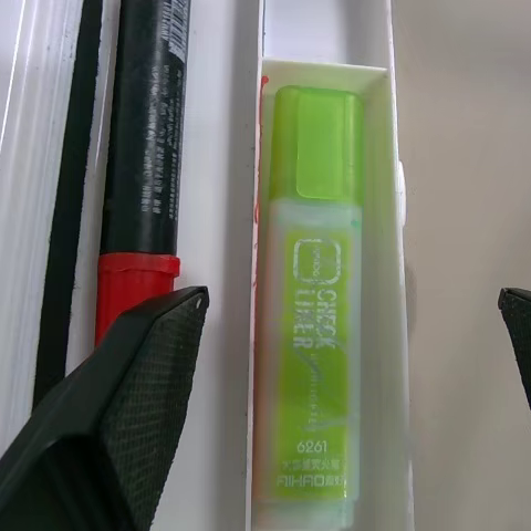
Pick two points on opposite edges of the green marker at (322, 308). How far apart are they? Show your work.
True span ≈ 2.6 cm
Endpoints: (261, 308), (360, 309)
Apparent span = sqrt((360 - 261)^2 + (309 - 308)^2) = 99 px
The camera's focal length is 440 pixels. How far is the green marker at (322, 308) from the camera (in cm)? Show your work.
Distance from the camera = focal length * true span / apparent span = 440 * 2.6 / 99 = 11.6 cm
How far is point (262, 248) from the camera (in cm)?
11.9
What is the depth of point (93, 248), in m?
0.112
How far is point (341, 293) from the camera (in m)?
0.117
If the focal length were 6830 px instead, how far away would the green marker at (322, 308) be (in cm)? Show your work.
Distance from the camera = focal length * true span / apparent span = 6830 * 2.6 / 99 = 179.4 cm
